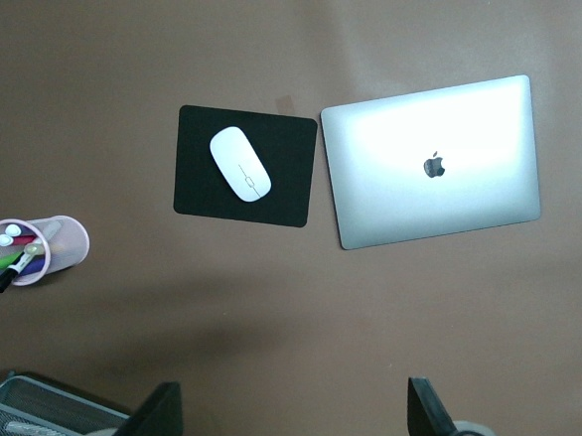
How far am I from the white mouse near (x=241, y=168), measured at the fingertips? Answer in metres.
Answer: Around 0.445 metres
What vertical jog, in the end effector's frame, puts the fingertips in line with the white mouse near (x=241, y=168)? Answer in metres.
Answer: Up by 0.135 metres
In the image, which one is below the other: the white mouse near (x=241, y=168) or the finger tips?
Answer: The finger tips
